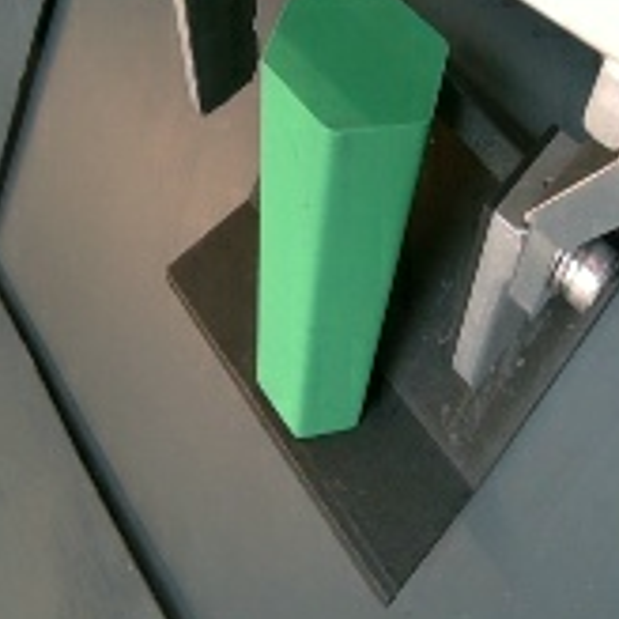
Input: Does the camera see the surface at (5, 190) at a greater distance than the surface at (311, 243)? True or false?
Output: True
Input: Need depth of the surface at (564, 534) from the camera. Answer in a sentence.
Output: The camera is separated from the surface at (564, 534) by 18.5 centimeters.
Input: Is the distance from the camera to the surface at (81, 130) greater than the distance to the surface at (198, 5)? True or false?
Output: True
